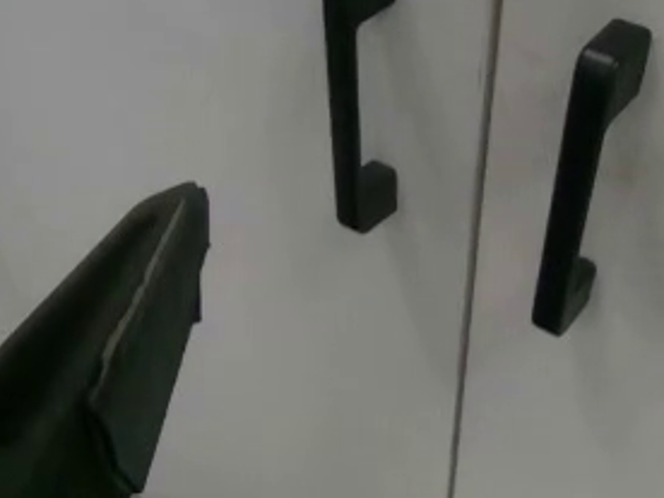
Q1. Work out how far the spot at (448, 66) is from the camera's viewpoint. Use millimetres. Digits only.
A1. 231

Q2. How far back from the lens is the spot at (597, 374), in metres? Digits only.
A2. 0.256

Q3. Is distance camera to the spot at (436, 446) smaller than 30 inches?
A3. yes

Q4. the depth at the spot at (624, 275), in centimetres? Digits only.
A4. 22.7

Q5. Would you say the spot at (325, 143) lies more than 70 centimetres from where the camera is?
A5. no

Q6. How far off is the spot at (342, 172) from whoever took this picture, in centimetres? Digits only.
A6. 25.6

